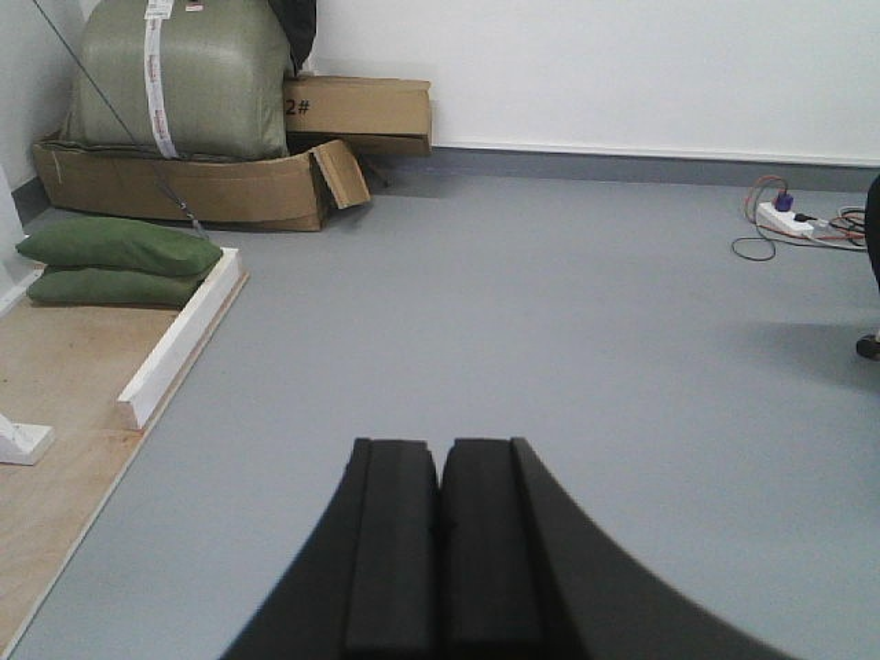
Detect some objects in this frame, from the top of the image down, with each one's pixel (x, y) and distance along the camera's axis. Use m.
1. green fabric sandbag: [223, 65], 1.986 m
2. open cardboard box: [374, 116], 2.261 m
3. open cardboard box: [294, 193], 2.124 m
4. white power strip: [767, 215], 2.336 m
5. green fabric sandbag: [85, 241], 1.732 m
6. green fabric sandbag: [59, 286], 1.763 m
7. black caster wheel: [868, 347], 1.682 m
8. wooden platform: [101, 377], 1.543 m

